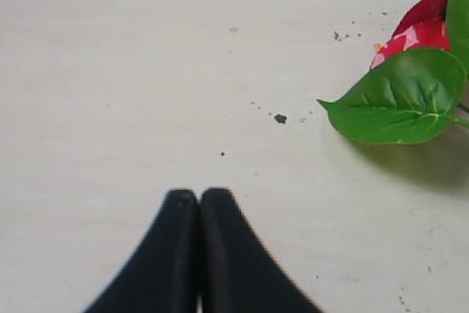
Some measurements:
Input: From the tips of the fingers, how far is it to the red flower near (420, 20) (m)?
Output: ~0.314 metres
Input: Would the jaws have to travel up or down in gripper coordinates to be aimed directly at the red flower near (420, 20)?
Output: down
